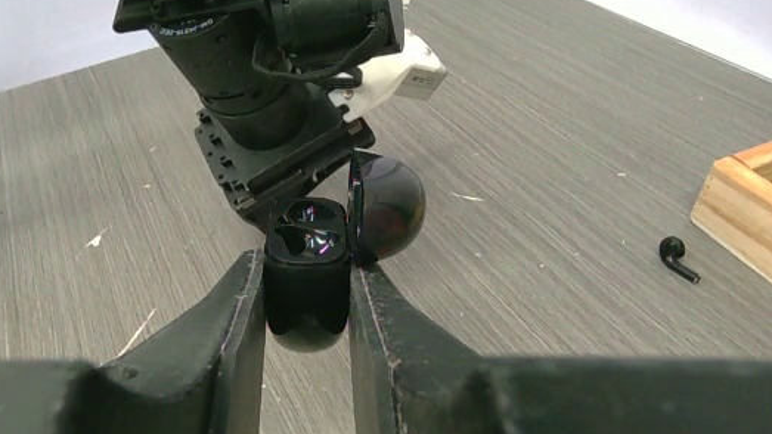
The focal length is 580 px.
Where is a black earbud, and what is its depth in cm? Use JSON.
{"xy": [670, 248], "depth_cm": 37.6}
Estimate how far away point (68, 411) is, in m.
0.038
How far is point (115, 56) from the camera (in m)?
0.763
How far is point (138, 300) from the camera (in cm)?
40.1
